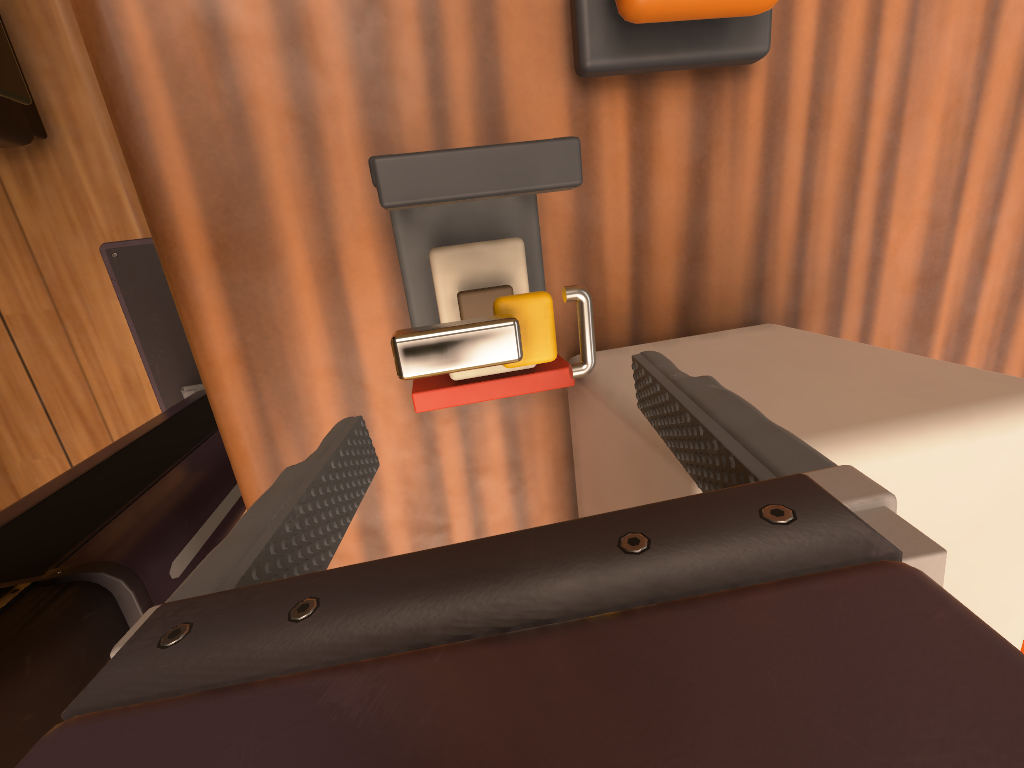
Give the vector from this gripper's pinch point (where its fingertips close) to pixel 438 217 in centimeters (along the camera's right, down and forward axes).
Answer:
(-5.4, -14.4, 17.4)

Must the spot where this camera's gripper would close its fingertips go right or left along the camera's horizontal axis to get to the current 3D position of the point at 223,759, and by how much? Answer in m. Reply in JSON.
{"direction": "left", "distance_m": 0.026}

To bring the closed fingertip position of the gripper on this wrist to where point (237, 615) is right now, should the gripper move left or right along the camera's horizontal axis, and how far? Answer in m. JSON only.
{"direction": "left", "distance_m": 0.038}

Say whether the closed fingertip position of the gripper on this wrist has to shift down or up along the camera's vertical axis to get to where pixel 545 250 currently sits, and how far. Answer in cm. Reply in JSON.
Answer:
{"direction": "up", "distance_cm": 12.8}

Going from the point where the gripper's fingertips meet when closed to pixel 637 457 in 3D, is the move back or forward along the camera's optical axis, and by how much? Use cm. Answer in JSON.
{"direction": "forward", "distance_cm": 9.2}

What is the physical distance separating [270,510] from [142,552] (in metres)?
0.436

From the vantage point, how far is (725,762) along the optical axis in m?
0.038

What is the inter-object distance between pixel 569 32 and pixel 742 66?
0.152 meters

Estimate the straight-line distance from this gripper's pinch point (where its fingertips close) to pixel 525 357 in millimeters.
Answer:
71

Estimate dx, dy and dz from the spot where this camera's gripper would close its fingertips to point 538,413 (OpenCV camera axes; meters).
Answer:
(0.030, 0.017, 0.253)

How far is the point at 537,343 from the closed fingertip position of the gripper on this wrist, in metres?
0.075

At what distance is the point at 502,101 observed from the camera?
1.171ft

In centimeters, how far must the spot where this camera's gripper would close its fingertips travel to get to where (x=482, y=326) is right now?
5.6

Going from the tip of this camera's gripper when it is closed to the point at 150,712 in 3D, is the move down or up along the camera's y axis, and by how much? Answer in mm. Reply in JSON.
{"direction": "down", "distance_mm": 29}

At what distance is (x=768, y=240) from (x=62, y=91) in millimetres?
1440

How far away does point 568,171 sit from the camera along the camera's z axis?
0.243 metres

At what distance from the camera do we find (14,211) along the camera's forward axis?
3.388 feet

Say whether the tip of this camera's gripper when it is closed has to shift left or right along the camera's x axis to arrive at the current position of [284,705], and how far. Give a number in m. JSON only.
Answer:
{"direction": "left", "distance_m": 0.022}

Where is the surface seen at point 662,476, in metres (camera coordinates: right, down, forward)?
(0.082, 0.050, 0.246)

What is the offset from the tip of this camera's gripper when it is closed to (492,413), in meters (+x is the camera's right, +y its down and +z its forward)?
(-0.014, 0.017, 0.245)
